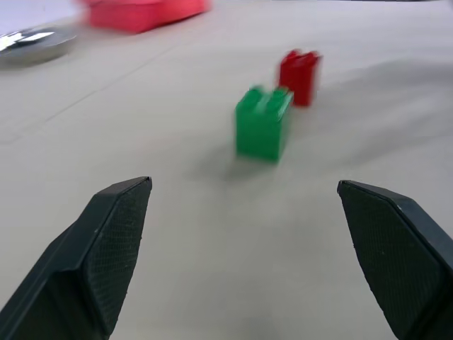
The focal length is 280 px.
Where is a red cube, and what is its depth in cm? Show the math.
Position in the image: (299, 75)
Edges: (278, 73), (315, 81)
Apparent size = √((315 - 278)² + (81 - 73)²) = 38 px
Actual size ≈ 3.6 cm
Distance from the camera = focal length · actual size / apparent size = 280 · 3.6 / 38 = 26.5 cm
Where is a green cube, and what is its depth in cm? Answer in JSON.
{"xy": [262, 125], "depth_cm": 19.5}
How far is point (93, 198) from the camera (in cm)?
7.5
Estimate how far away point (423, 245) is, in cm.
6.2
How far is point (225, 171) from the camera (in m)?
0.203
